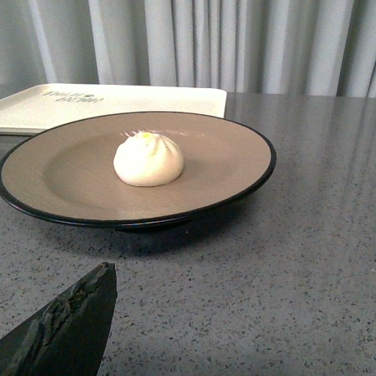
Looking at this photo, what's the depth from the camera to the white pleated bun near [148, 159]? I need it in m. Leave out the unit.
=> 0.258
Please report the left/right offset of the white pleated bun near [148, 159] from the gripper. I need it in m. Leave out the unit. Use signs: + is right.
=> -0.062
